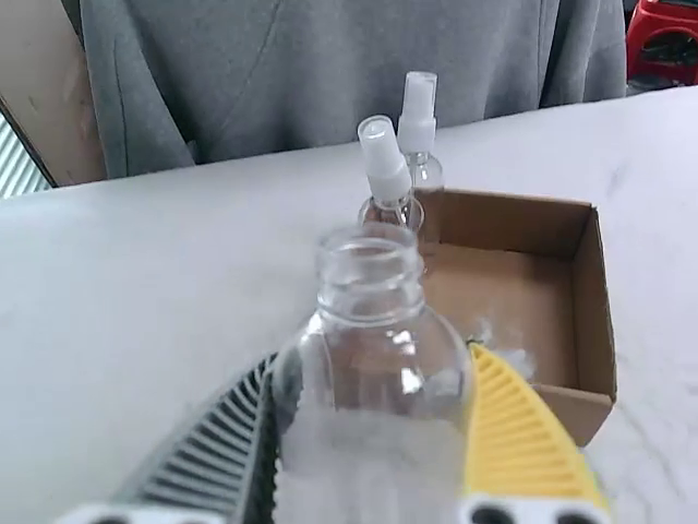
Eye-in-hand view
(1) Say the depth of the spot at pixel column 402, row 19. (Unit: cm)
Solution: Around 45.5 cm
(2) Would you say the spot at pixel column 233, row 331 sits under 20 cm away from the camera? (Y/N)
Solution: N
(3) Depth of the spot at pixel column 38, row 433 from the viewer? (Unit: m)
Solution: Around 0.329 m
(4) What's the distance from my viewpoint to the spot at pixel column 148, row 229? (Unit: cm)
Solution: Around 43.9 cm
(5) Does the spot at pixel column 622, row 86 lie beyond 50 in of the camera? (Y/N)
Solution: N
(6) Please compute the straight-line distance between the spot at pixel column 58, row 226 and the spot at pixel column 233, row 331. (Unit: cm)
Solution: Around 20.5 cm
